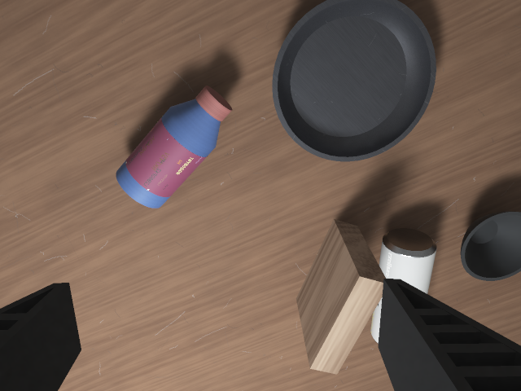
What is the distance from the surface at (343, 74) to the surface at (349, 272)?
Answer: 17.7 cm
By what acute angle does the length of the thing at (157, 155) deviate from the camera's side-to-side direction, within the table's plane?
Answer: 47 degrees
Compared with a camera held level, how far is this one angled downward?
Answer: 65 degrees
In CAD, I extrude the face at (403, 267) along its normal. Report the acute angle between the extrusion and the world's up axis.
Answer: 29 degrees
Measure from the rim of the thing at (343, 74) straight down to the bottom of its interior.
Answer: 2.0 cm
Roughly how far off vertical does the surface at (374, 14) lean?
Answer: 44 degrees
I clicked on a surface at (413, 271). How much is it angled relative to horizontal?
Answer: 8 degrees
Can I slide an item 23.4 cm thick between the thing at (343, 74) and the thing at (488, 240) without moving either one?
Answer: no
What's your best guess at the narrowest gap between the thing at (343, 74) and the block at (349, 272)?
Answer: 7.4 cm
